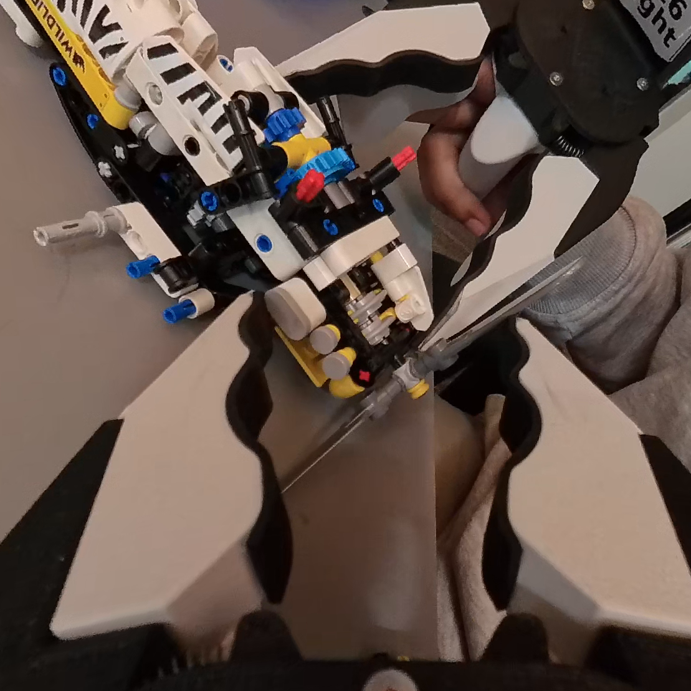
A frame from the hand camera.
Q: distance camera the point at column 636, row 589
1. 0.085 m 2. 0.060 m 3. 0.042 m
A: 2. 0.060 m
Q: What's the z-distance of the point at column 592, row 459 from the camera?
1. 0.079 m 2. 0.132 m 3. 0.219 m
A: 1. 0.079 m
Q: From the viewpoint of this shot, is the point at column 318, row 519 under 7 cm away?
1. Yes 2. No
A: 2. No
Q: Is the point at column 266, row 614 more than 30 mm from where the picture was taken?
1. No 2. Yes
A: 2. Yes
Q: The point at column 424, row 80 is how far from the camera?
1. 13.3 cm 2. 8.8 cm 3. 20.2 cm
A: 3. 20.2 cm
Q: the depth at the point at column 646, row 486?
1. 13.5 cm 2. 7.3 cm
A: 2. 7.3 cm
